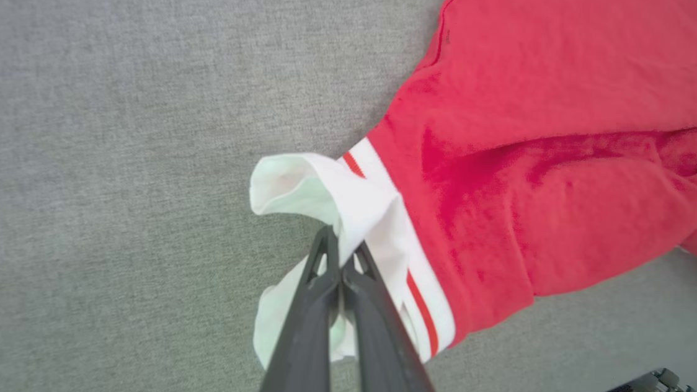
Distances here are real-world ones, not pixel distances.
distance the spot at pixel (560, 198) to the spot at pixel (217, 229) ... 6.0 inches.
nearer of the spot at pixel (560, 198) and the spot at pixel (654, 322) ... The spot at pixel (560, 198).
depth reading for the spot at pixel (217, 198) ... 5.1 inches.
